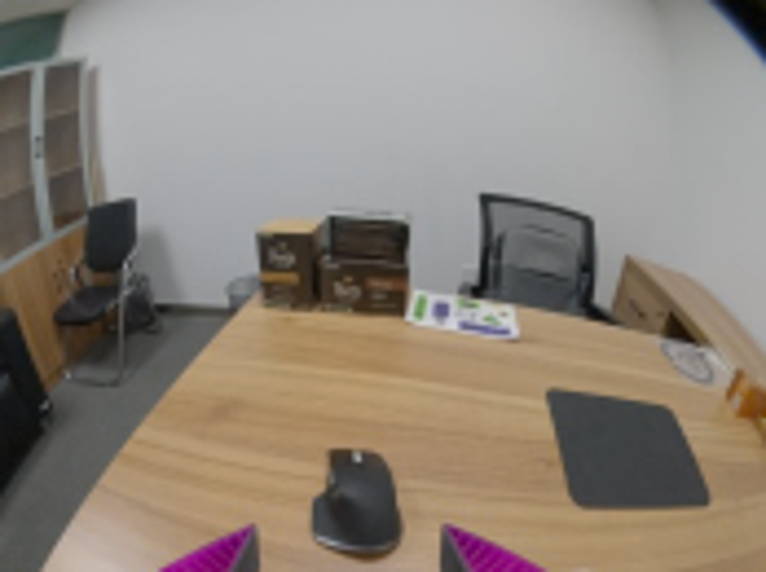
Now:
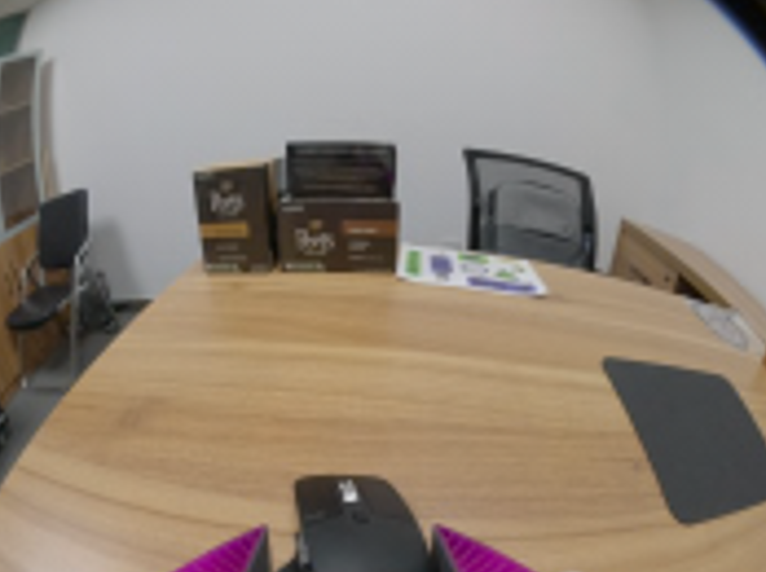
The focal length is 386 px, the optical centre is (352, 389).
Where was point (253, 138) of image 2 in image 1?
[293, 165]
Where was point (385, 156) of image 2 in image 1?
[400, 231]
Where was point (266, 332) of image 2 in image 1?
[311, 359]
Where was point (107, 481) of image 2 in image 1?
[209, 449]
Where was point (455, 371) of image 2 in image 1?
[434, 394]
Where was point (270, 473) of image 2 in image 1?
[313, 446]
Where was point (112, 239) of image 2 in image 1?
[157, 246]
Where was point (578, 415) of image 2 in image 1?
[514, 428]
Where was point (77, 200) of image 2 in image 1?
[126, 208]
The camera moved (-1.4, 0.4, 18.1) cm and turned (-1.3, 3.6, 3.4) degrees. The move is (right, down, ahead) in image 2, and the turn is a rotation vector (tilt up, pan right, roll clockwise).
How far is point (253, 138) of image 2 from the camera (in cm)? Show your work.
In image 1: (293, 165)
Lens distortion: too large to triangulate
Depth ~ 137.2 cm
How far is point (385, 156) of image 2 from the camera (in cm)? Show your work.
In image 1: (400, 231)
Lens distortion: too large to triangulate
Depth ~ 38.8 cm
